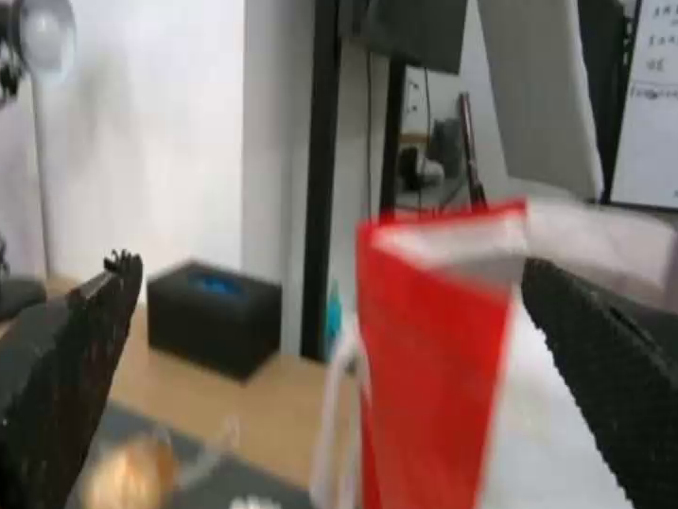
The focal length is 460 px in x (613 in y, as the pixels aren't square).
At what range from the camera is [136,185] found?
0.899 meters

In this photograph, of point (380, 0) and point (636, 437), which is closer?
point (636, 437)

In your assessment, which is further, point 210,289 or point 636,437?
point 210,289

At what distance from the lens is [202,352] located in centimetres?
72.6

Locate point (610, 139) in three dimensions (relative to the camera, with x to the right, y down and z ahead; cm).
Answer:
(102.7, -32.6, 186.0)

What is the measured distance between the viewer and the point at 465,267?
35.1 centimetres

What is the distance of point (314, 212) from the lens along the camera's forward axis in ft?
2.978

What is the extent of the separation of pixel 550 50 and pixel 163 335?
123.4 centimetres

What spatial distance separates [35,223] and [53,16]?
1.333 feet

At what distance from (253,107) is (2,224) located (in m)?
0.650

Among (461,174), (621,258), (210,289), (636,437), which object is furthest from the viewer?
(461,174)

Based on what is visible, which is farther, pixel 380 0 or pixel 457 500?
pixel 380 0

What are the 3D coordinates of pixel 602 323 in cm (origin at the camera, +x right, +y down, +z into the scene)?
(5.2, 1.0, 9.7)

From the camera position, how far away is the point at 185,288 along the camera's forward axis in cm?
73.9

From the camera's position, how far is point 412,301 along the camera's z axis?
0.662 ft

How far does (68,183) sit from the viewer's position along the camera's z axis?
3.192 ft

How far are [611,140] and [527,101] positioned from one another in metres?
0.461

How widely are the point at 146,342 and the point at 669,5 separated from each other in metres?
2.549

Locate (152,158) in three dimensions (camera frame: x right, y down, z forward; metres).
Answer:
(-0.364, -0.140, 0.874)

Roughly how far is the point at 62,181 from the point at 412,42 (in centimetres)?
82.7

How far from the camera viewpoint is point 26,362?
0.074 meters

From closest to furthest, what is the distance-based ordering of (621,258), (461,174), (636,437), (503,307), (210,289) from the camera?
1. (636,437)
2. (503,307)
3. (621,258)
4. (210,289)
5. (461,174)

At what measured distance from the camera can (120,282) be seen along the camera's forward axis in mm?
105
